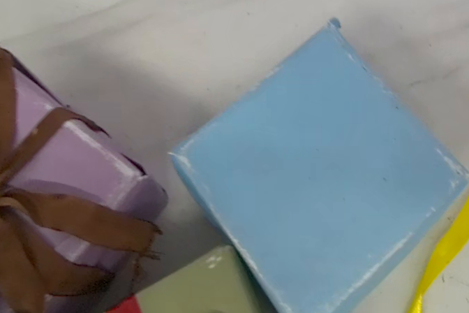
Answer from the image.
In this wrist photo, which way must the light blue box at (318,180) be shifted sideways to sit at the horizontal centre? left
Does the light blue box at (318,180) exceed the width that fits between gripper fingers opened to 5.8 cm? yes
